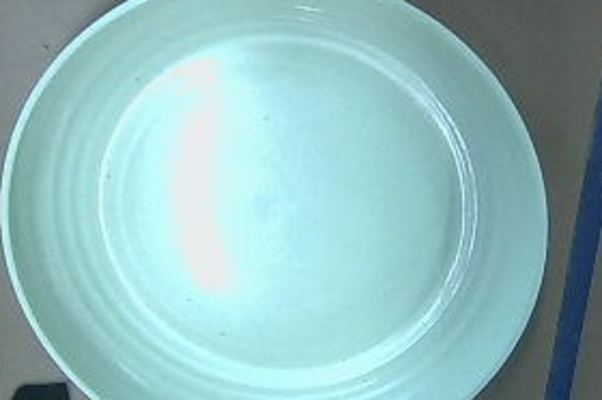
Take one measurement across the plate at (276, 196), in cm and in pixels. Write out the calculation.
Real span ≈ 19.5 cm
Edge pixels: (1, 218), (545, 218)
Apparent span = 545 − 1 = 544 px
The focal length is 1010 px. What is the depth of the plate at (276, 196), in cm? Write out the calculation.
Depth = focal length × real span ÷ apparent span = 1010 × 19.5 ÷ 544 = 36.2 cm
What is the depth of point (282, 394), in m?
0.40
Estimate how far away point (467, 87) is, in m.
0.34
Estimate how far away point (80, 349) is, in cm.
38.8
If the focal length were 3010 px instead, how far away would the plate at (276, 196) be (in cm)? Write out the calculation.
Depth = focal length × real span ÷ apparent span = 3010 × 19.5 ÷ 544 = 107.9 cm
